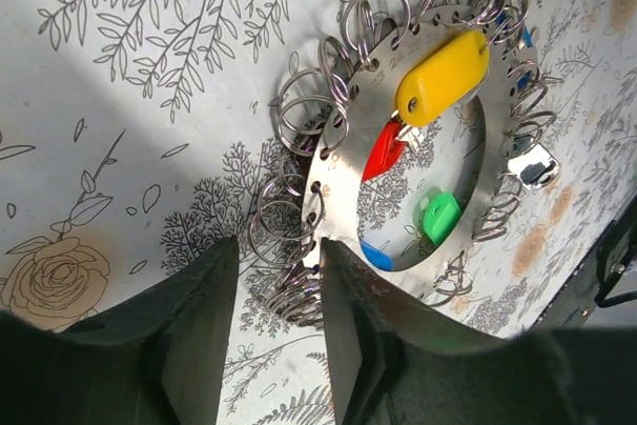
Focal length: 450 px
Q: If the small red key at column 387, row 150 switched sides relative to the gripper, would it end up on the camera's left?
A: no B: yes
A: B
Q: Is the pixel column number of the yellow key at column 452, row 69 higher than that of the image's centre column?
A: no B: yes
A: B
